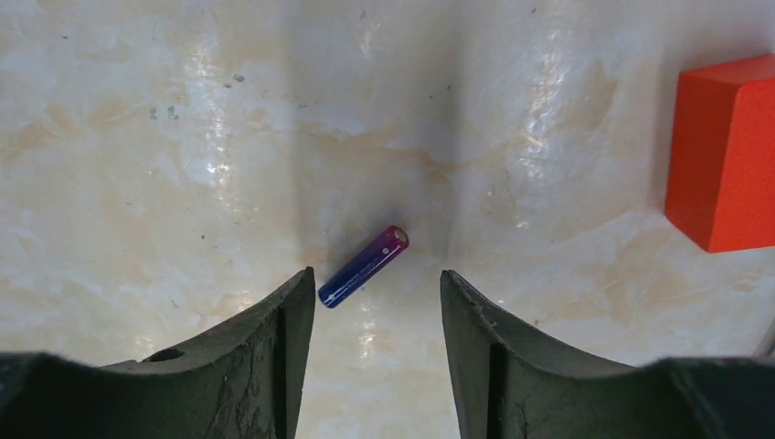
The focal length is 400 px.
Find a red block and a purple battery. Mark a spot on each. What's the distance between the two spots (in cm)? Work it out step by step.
Red block: pixel (719, 203), depth ≈ 11.0 cm
Purple battery: pixel (388, 244), depth ≈ 14.7 cm
Difference across the image ≈ 9.4 cm
Depth difference = 14.7 - 11.0 = 3.7 cm
Distance = √(difference across the image² + depth difference²) = √(9.4² + 3.7²) = 10.1 cm
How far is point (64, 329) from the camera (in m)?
0.191
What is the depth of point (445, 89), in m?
0.125
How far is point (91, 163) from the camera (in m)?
0.147
